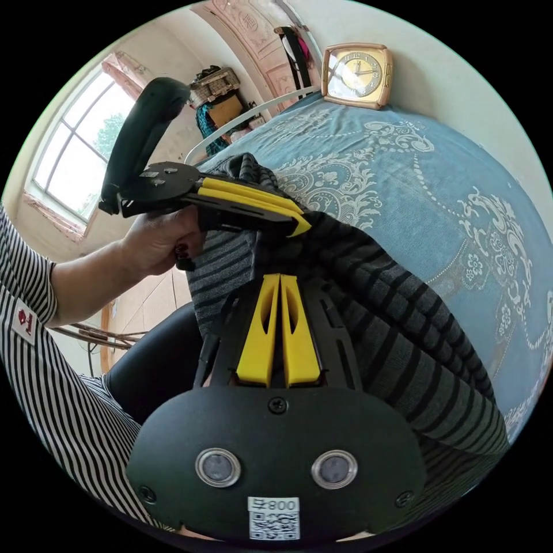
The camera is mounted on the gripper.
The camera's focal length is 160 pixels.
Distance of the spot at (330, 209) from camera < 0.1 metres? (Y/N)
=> N
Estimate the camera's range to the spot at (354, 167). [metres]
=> 0.232 metres.
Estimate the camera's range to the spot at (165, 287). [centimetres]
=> 117.7 centimetres.
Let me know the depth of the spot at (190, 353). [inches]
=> 8.0 inches.
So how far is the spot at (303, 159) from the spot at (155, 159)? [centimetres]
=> Around 241.8 centimetres, point to point.
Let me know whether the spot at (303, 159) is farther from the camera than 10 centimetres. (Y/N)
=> Y
